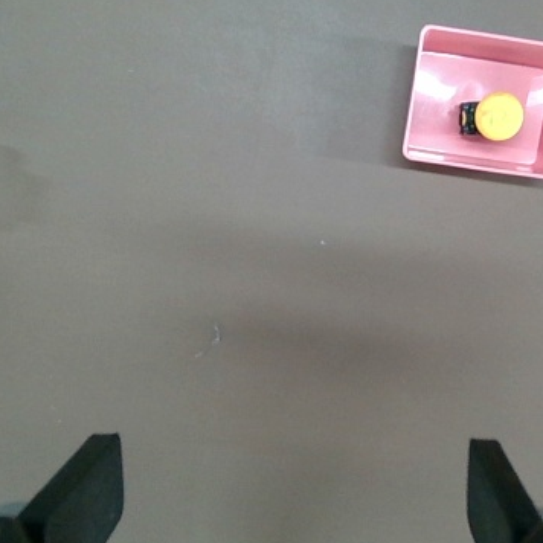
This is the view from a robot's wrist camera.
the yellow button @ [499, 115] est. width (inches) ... 1.5
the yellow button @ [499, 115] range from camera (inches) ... 17.9
